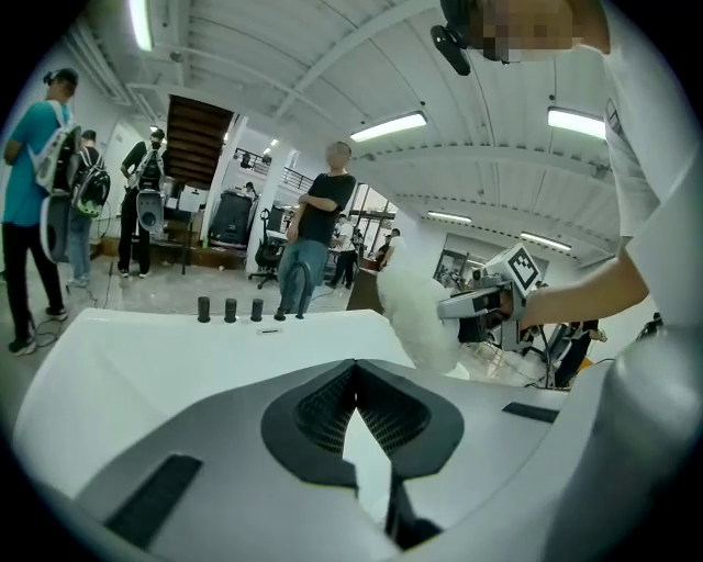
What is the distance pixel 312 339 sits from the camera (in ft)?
2.56

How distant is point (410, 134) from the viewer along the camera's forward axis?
1.96 m

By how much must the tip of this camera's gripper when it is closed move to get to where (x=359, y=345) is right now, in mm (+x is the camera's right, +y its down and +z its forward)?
(32, 340, 879)

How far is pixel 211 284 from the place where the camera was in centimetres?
177.5

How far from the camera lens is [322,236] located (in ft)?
4.39

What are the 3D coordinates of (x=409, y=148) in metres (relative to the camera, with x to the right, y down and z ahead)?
(0.955, -2.281, 2.318)

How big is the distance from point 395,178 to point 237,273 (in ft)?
13.07

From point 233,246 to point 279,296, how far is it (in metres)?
1.50

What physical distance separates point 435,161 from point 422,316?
3.43 meters

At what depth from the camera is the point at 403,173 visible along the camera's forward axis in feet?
10.78

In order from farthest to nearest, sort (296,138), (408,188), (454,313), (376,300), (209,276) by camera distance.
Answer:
1. (408,188)
2. (296,138)
3. (209,276)
4. (376,300)
5. (454,313)

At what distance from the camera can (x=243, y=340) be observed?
1.798 ft

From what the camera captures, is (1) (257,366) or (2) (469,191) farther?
(2) (469,191)

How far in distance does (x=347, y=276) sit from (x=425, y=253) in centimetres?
353.2

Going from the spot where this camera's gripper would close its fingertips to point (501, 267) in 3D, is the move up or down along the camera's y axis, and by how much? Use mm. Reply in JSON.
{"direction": "up", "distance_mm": 75}

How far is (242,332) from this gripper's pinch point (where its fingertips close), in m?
0.62

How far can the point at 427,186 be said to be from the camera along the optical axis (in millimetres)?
3451

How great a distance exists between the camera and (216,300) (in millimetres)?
1540

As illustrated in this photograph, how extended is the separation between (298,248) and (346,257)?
2071 mm

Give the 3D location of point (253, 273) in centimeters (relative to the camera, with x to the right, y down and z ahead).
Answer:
(-159.6, -12.7, 242.1)

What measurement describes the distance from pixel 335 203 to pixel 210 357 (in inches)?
48.71

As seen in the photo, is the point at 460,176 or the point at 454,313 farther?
the point at 460,176

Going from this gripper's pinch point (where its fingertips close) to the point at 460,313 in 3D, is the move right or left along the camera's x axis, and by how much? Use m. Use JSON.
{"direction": "right", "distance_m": 0.140}

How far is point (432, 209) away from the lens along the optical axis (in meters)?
4.47

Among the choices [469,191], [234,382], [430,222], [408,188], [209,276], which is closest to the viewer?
[234,382]

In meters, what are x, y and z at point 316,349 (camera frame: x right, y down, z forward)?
(-0.186, 0.349, 0.808)
